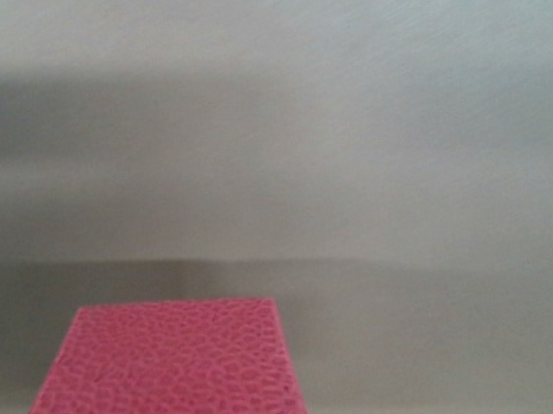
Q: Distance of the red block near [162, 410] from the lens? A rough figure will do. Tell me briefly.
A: Roughly 110 mm.
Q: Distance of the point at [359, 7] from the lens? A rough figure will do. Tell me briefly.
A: Roughly 191 mm.
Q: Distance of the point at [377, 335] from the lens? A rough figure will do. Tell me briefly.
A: Roughly 229 mm.
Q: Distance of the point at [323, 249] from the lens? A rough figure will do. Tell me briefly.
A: Roughly 216 mm.
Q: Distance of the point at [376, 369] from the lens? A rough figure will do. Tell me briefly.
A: Roughly 234 mm.
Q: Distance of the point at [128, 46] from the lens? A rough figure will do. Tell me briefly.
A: Roughly 187 mm.
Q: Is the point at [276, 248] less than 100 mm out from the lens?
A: No.
